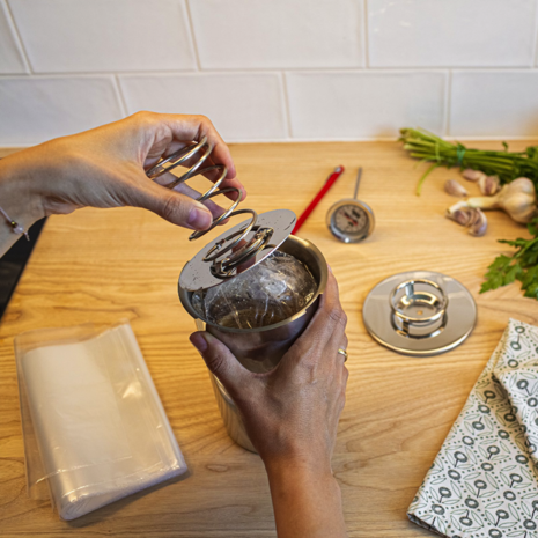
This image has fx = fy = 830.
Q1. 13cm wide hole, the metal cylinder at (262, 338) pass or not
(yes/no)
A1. Yes.

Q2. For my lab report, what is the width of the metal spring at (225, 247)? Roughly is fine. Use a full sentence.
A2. To fit around the metal spring at (225, 247), the fingers should spread 5cm.

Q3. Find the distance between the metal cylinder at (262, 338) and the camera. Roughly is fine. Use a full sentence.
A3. Measured from the camera, the metal cylinder at (262, 338) is 56cm away.

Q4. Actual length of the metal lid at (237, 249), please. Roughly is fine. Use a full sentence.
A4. The longest side of the metal lid at (237, 249) is approximately 9cm.

